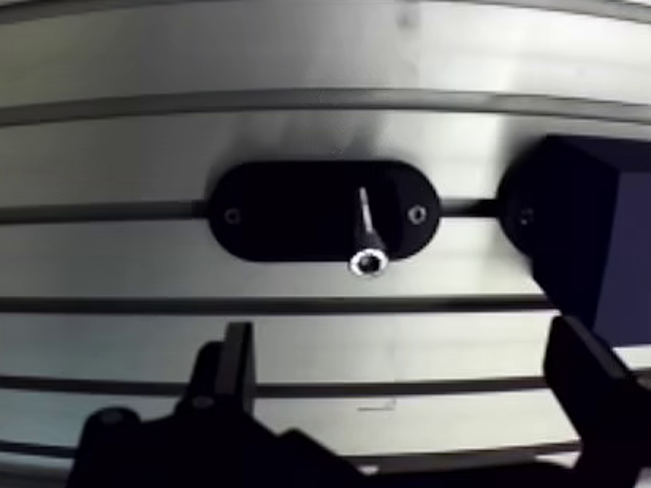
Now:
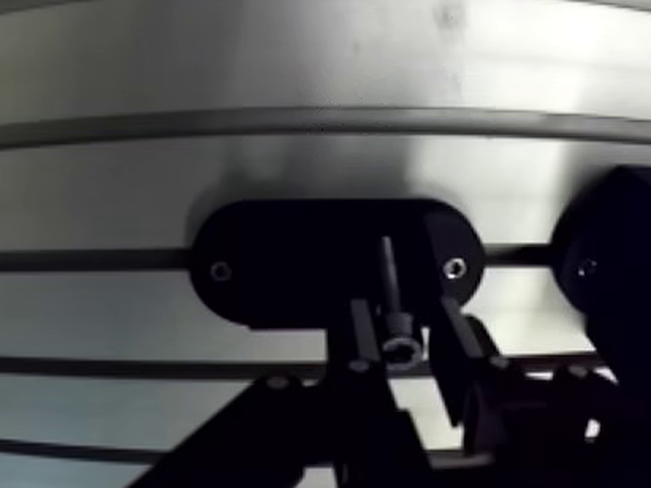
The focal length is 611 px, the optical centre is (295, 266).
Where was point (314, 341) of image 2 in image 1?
[305, 280]
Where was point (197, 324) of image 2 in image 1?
[214, 264]
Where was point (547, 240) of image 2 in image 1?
[492, 195]
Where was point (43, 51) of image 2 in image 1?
[95, 43]
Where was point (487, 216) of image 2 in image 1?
[442, 174]
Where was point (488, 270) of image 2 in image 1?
[444, 219]
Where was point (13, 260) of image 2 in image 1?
[58, 214]
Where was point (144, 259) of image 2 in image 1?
[168, 211]
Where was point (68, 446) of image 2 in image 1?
[93, 383]
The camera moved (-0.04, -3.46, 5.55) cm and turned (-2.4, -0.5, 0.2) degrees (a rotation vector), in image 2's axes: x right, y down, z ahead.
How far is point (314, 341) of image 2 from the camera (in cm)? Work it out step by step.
In image 1: (305, 280)
Lens distortion: small
Corrected for the turn = (305, 280) rotated by (2.4, 0.5, -0.2) degrees = (310, 254)
Shift in y = 254 - 341 = -87 px
Pixels from centre = 254 - 266 = -12 px
Depth = (focal length · move down - pixels from centre · move ahead) / shift = (611 · (-3.46) - (-12) · 5.55) / (-87) = (-2114.06 - (-66.6)) / (-87) = -2047.46 / (-87) = 23.5 cm
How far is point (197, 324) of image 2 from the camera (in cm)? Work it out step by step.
In image 1: (214, 264)
Lens distortion: small
Corrected for the turn = (214, 264) rotated by (2.4, 0.5, -0.2) degrees = (219, 239)
Shift in y = 239 - 324 = -85 px
Pixels from centre = 239 - 266 = -27 px
Depth = (focal length · move down - pixels from centre · move ahead) / shift = (611 · (-3.46) - (-27) · 5.55) / (-85) = (-2114.06 - (-149.85)) / (-85) = -1964.21 / (-85) = 23.1 cm
